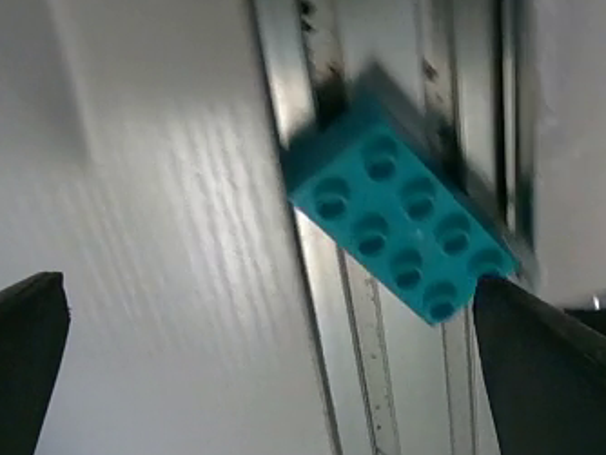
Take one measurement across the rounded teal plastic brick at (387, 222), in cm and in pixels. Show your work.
True span: about 3.1 cm
Edge pixels: (354, 256), (438, 172)
Apparent span = sqrt((438 - 354)^2 + (256 - 172)^2) = 119 px
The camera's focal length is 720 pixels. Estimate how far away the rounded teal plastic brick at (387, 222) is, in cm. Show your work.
Depth = focal length * true span / apparent span = 720 * 3.1 / 119 = 18.8 cm
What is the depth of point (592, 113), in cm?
16.7
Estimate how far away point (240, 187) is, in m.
0.182
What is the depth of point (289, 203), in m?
0.188
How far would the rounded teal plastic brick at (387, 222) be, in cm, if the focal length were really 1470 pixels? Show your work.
Depth = focal length * true span / apparent span = 1470 * 3.1 / 119 = 38.3 cm
